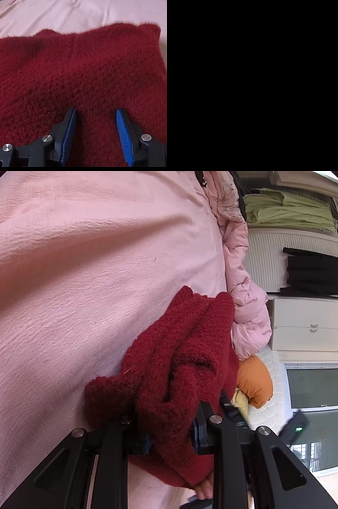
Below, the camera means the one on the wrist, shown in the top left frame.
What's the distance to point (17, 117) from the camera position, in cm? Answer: 11 centimetres
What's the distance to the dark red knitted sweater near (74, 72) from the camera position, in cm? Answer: 13 centimetres
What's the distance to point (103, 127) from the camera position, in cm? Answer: 10 centimetres
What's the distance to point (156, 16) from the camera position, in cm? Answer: 33 centimetres
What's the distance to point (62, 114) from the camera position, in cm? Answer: 11 centimetres
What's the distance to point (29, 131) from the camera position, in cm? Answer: 10 centimetres
